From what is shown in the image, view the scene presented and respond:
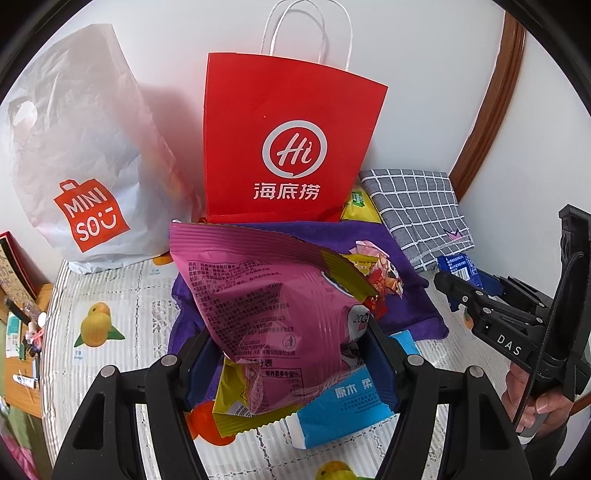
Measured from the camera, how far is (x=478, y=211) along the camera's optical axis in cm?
51.4

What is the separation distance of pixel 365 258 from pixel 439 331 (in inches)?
7.28

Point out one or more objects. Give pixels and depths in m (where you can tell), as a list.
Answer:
- white MINISO plastic bag [81,155]
- blue packet [458,266]: 0.164 m
- red paper bag [292,148]: 0.260 m
- large pink snack bag [270,307]: 0.086 m

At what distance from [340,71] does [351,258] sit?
226mm

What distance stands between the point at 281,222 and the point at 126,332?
27.3 cm

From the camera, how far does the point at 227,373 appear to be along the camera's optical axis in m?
0.100

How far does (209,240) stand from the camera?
88 mm

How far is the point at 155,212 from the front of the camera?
24.0 centimetres

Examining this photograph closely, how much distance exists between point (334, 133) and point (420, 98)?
0.300 metres

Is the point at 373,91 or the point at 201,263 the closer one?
the point at 201,263

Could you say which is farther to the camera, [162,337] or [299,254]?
[162,337]

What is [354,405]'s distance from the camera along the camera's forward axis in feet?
0.544

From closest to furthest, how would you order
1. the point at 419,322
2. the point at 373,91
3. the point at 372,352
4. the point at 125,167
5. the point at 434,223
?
the point at 372,352 → the point at 125,167 → the point at 373,91 → the point at 419,322 → the point at 434,223

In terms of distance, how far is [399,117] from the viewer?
1.223ft

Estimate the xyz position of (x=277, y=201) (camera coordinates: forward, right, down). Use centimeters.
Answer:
(32.3, -1.9, -8.1)

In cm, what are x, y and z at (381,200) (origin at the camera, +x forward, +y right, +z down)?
(40.1, 17.3, -10.7)

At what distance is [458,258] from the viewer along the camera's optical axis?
166mm

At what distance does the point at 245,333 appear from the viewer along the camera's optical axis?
8.7 cm
